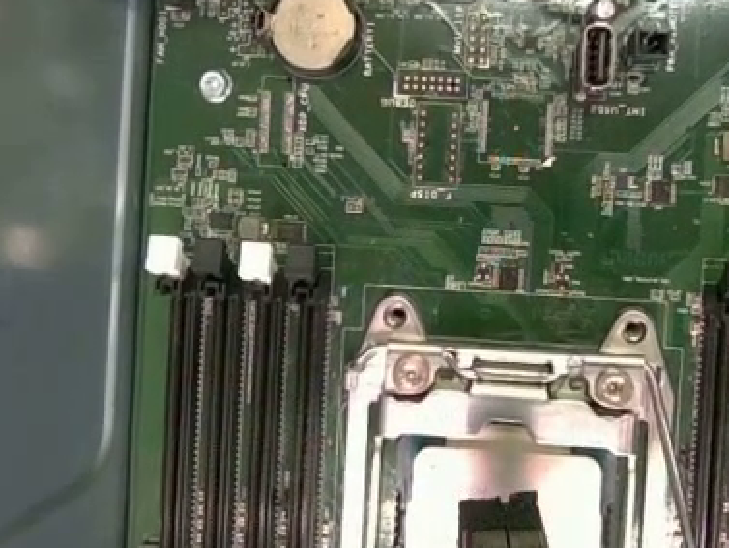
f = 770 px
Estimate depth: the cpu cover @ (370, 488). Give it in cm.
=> Around 18.5 centimeters.
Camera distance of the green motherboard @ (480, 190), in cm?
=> Around 17.8 centimeters.
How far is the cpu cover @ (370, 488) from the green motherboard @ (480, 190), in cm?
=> Around 7.4 centimeters.
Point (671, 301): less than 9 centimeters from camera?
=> No.
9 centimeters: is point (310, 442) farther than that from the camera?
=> Yes.
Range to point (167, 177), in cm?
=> Around 18.9 centimeters.
